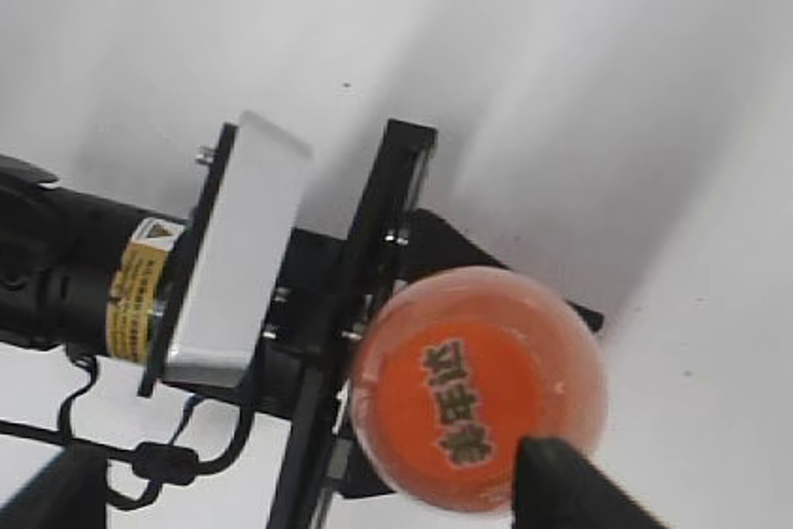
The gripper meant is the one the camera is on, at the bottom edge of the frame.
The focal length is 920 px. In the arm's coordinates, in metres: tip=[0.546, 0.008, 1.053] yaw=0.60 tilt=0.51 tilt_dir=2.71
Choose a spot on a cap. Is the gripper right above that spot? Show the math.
Cap: pixel (474, 388)
Where the gripper would land: (383, 458)
Error right in the picture ≈ 0.018 m
Error up in the picture ≈ 0.013 m
Picture right, in the arm's axes = (cos(yaw), sin(yaw)) = (cos(0.60), sin(0.60)) = (0.825, 0.565)
Picture up, in the arm's axes = (-sin(yaw), cos(yaw)) = (-0.565, 0.825)
Move = error right * picture right + error up * picture up = 0.018 * (0.825, 0.565) + 0.013 * (-0.565, 0.825) = (0.008, 0.021) m
New position = tip + move = (0.546, 0.008) + (0.008, 0.021) = (0.554, 0.029) m
Distance to move = sqrt(0.008^2 + 0.021^2) = 0.022 m
Lined up (within 0.02 m)? 0.022 >= 0.02, so no
